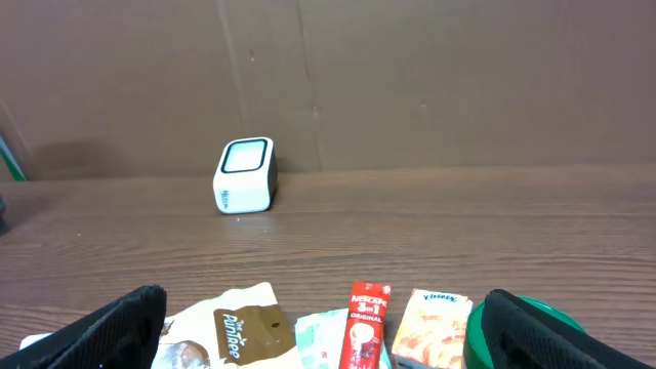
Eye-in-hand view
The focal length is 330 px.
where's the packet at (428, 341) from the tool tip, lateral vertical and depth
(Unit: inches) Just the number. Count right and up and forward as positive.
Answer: [3.2, -5.9, 4.5]
